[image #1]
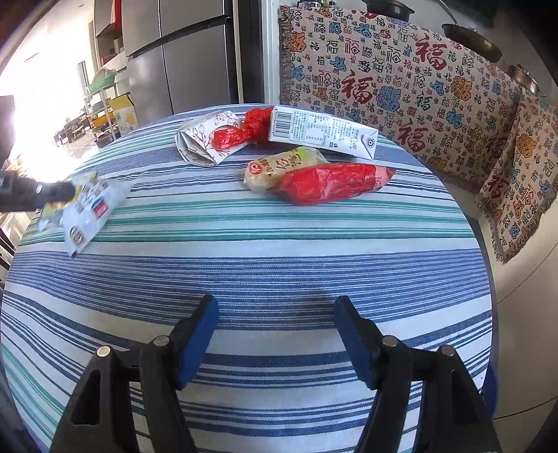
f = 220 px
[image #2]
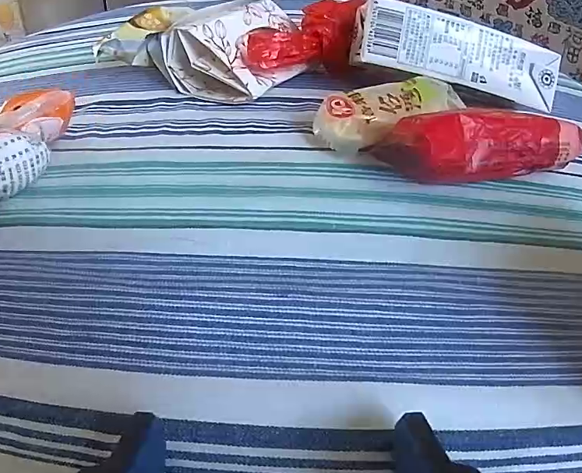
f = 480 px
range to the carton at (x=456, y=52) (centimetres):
23
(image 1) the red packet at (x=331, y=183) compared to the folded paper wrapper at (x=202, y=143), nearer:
red packet
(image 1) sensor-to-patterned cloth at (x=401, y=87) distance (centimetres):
49
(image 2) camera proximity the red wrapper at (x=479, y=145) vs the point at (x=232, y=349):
point at (x=232, y=349)
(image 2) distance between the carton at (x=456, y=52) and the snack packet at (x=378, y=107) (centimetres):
6
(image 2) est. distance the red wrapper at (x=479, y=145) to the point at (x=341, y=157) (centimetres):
6
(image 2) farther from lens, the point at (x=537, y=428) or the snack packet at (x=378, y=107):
snack packet at (x=378, y=107)
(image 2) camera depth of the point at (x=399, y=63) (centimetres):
24
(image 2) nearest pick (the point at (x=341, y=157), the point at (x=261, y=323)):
point at (x=261, y=323)
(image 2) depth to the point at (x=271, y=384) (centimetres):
13
